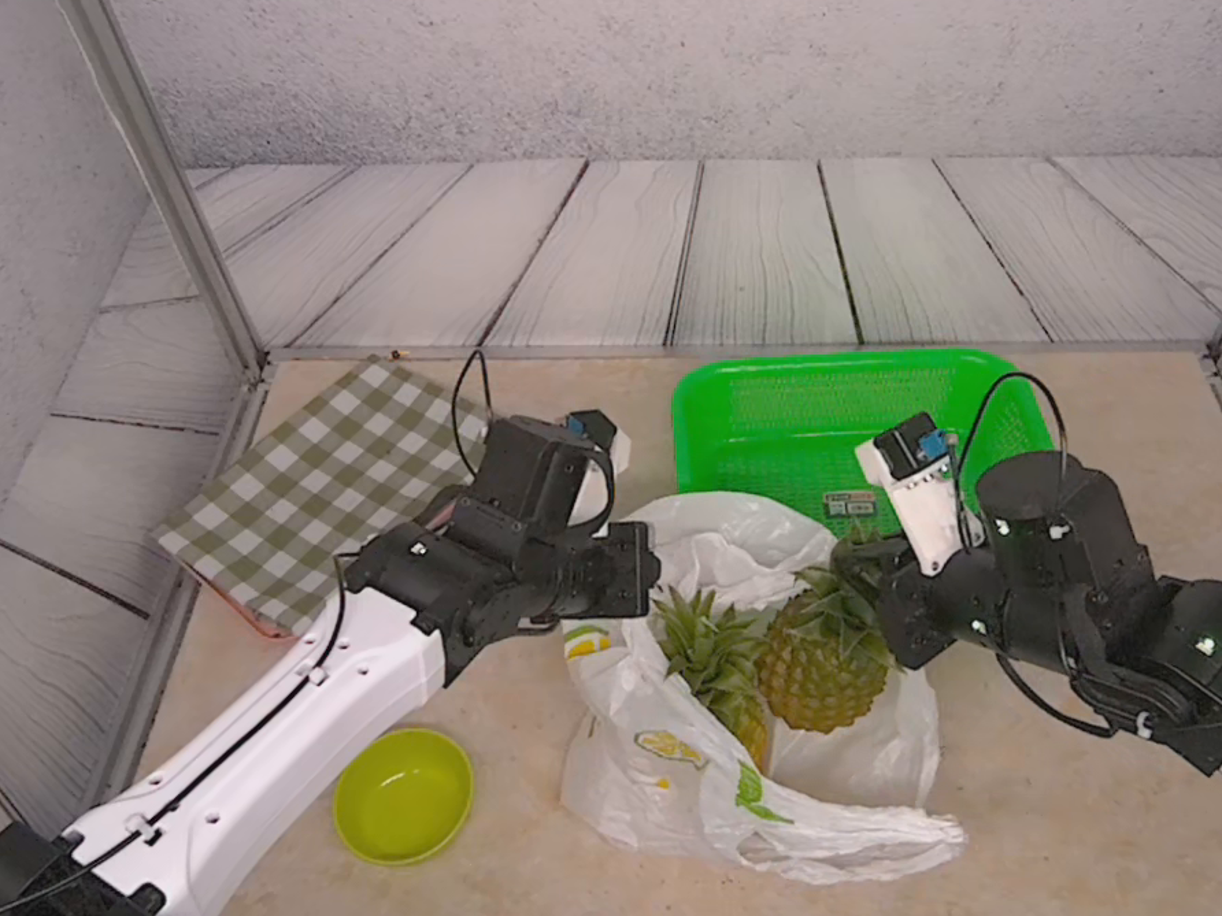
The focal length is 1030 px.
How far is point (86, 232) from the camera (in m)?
0.958
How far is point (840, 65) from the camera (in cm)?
100.3
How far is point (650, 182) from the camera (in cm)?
110.2
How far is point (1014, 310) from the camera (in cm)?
124.4
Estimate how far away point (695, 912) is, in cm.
82.7
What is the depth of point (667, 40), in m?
0.985
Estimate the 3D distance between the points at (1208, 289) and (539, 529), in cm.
94.7
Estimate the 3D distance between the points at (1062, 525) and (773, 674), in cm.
32.6
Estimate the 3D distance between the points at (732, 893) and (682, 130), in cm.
71.7
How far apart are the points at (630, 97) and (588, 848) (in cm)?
70.1
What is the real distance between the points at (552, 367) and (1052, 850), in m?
0.730
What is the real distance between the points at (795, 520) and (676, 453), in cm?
18.5
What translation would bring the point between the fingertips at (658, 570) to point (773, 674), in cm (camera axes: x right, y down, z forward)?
8.8, 7.6, -2.1
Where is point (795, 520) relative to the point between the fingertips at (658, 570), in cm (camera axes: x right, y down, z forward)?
11.4, -3.2, 6.6
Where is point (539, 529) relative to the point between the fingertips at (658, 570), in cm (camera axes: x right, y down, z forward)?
-6.8, -5.0, -17.7
